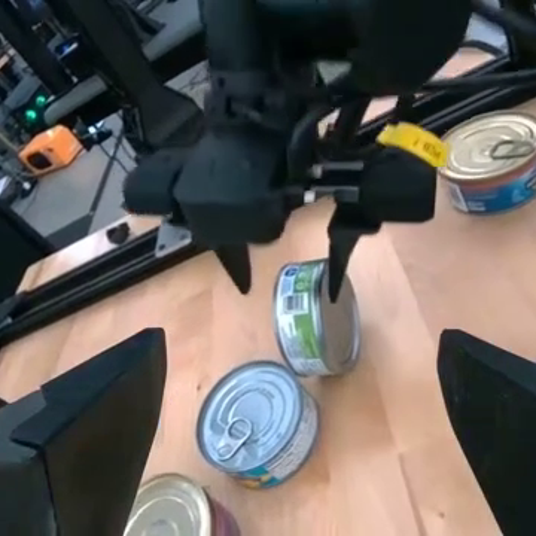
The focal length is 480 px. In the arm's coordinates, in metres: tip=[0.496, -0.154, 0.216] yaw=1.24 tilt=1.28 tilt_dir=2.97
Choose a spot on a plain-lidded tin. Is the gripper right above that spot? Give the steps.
Plain-lidded tin: pixel (258, 425)
Going straight down, the gripper lands: below the picture
Gap right in the picture ≈ -0.108 m
Gap up in the picture ≈ 0.125 m
Picture right, in the arm's axes = (cos(yaw), sin(yaw)) = (cos(1.24), sin(1.24)) = (0.325, 0.946)
Picture up, in the arm's axes = (-sin(yaw), cos(yaw)) = (-0.946, 0.325)
Move = gap right × picture right + gap up × picture up = -0.108 × (0.325, 0.946) + 0.125 × (-0.946, 0.325) = (-0.153, -0.062) m
Target = tip + move = (0.496, -0.154) + (-0.153, -0.062) = (0.343, -0.216) m
Length of the move = √((-0.153)² + (-0.062)²) = 0.165 m
Lined up (within 0.02 m)? 0.165 ≥ 0.02, so no
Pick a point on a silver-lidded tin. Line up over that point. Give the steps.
Silver-lidded tin: pixel (317, 328)
Going straight down, the gripper lands: below the picture
Gap right in the picture ≈ -0.041 m
Gap up in the picture ≈ 0.147 m
Picture right, in the arm's axes = (cos(yaw), sin(yaw)) = (cos(1.24), sin(1.24)) = (0.325, 0.946)
Picture up, in the arm's axes = (-sin(yaw), cos(yaw)) = (-0.946, 0.325)
Move = gap right × picture right + gap up × picture up = -0.041 × (0.325, 0.946) + 0.147 × (-0.946, 0.325) = (-0.152, 0.009) m
Target = tip + move = (0.496, -0.154) + (-0.152, 0.009) = (0.344, -0.145) m
Length of the move = √((-0.152)² + 0.009²) = 0.152 m
Lined up to begin with (within 0.02 m)? 0.152 ≥ 0.02, so no
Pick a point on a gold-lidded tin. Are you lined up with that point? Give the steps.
Gold-lidded tin: pixel (492, 171)
Going straight down, the gripper lands: below the picture
Gap right in the picture ≈ 0.110 m
Gap up in the picture ≈ 0.270 m
Picture right, in the arm's axes = (cos(yaw), sin(yaw)) = (cos(1.24), sin(1.24)) = (0.325, 0.946)
Picture up, in the arm's axes = (-sin(yaw), cos(yaw)) = (-0.946, 0.325)
Move = gap right × picture right + gap up × picture up = 0.110 × (0.325, 0.946) + 0.270 × (-0.946, 0.325) = (-0.220, 0.192) m
Target = tip + move = (0.496, -0.154) + (-0.220, 0.192) = (0.276, 0.038) m
Length of the move = √((-0.220)² + 0.192²) = 0.292 m
Lined up (within 0.02 m)? 0.292 ≥ 0.02, so no
